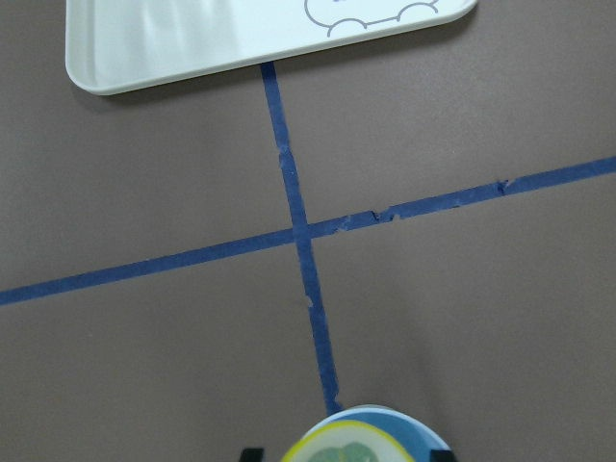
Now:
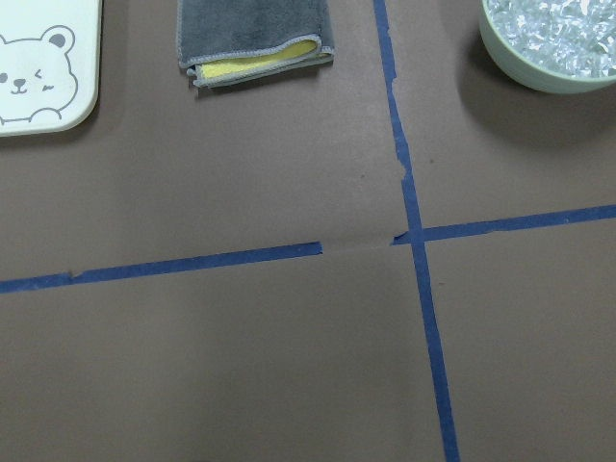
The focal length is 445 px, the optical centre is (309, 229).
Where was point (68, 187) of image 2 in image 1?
[467, 86]
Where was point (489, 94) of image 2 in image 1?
out of view
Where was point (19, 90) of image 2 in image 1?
out of view
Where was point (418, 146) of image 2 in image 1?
out of view
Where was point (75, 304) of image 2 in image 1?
[517, 218]
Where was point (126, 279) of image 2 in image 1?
[576, 183]
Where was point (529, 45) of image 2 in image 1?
out of view
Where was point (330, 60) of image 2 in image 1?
out of view
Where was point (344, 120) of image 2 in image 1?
out of view
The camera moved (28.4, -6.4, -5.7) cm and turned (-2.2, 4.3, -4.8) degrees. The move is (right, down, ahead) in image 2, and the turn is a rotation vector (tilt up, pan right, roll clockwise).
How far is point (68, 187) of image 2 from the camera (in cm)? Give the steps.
Match in image 1: (467, 86)
Lens distortion: small
Corrected for the turn = (467, 86) rotated by (2.2, -4.3, 4.8) degrees = (444, 83)
Disparity in x = 444 - 68 = 376 px
Pixels from centre = 444 - 309 = 135 px
Depth = (focal length * move right - pixels from centre * move ahead) / disparity = (445 * 28.4 - 135 * (-5.7)) / 376 = (12638 - (-769.5)) / 376 = 13407.5 / 376 = 35.7 cm
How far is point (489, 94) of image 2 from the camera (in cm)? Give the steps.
Match in image 1: out of view, so can't triangulate
Depth by eye ~ 35.5 cm
